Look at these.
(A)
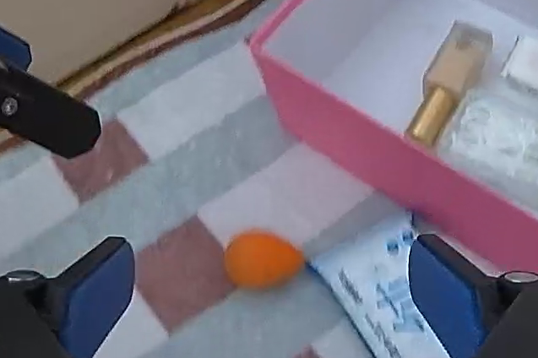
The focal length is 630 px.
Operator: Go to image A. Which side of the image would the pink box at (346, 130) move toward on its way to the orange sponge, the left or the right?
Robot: left
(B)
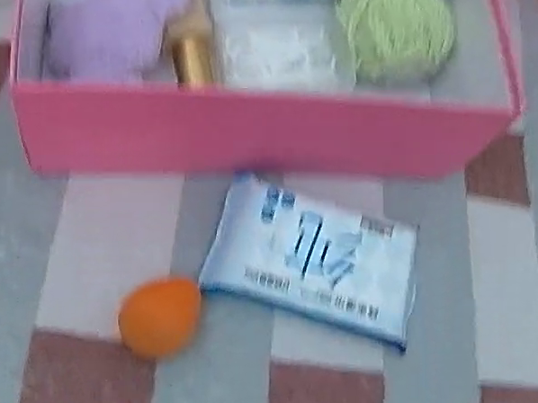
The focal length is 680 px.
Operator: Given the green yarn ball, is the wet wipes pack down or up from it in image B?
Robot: down
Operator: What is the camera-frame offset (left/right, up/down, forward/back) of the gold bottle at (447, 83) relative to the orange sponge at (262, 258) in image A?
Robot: 13 centimeters right / 11 centimeters up / 6 centimeters forward
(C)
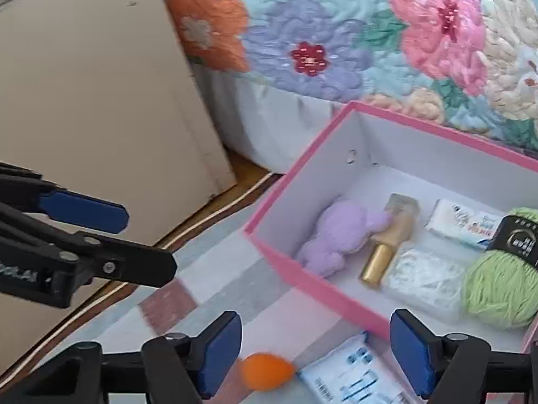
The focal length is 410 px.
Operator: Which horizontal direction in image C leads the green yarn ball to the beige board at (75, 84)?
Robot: left
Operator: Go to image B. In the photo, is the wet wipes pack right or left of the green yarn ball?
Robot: left
